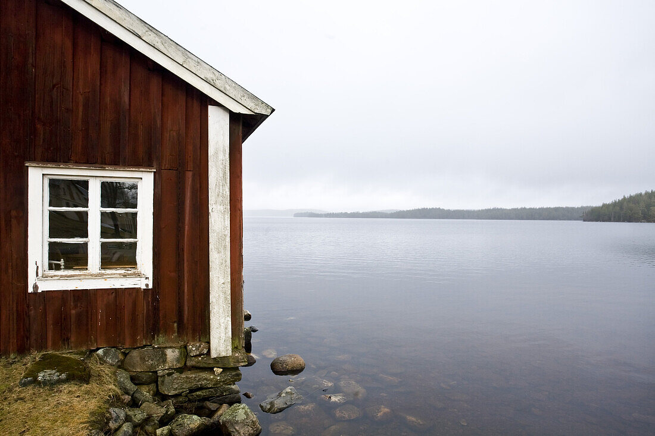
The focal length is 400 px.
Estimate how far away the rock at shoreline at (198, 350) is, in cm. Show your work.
Edge pixels: (186, 350), (209, 348)
Physical size ≈ 34.8 cm
Apparent size = √((209 - 186)² + (350 - 348)²) = 23 px
Depth = focal length · physical size / apparent size = 400 · 34.8 / 23 = 605.2 cm
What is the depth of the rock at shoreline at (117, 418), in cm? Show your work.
Edge pixels: (113, 407), (113, 431)
Physical size ≈ 30.8 cm
Apparent size = 431 - 407 = 24 px
Depth = focal length · physical size / apparent size = 400 · 30.8 / 24 = 513.3 cm
